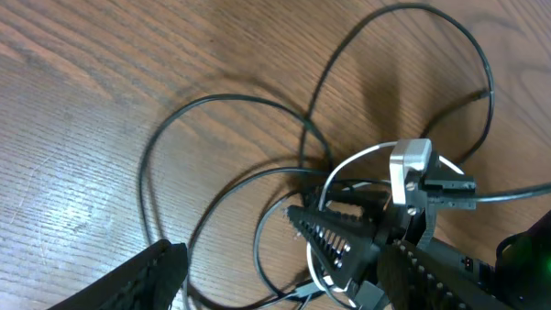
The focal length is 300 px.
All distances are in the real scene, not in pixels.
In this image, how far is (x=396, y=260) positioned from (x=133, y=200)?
23.6 centimetres

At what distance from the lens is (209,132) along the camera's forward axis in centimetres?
27.1

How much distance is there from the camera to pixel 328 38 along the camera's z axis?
28.8 centimetres

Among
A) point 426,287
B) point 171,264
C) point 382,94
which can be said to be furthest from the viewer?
point 382,94

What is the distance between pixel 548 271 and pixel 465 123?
0.785 ft

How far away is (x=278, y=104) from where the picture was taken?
285 millimetres

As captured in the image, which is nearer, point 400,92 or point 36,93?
point 36,93

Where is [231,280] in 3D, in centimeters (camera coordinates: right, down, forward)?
(-4.5, 12.9, 30.8)

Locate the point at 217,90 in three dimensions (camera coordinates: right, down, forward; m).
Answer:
(-0.051, -0.058, 0.266)

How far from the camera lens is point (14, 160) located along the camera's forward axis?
9.08 inches

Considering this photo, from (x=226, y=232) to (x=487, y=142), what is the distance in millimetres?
355

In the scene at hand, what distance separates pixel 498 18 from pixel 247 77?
322 millimetres

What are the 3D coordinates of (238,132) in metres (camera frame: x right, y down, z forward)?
(-0.034, -0.021, 0.279)

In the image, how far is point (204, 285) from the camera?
0.300 meters

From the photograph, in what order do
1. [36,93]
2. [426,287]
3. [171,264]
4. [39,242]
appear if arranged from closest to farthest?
[426,287], [171,264], [36,93], [39,242]

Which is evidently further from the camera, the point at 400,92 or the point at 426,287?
the point at 400,92

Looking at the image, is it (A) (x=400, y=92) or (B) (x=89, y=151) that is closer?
(B) (x=89, y=151)

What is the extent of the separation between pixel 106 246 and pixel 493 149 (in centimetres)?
47.0

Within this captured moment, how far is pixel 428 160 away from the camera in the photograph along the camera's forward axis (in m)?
0.199

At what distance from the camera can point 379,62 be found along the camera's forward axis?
12.25 inches

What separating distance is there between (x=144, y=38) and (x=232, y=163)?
0.128m

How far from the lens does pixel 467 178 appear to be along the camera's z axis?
0.195 metres

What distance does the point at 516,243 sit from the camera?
0.192m
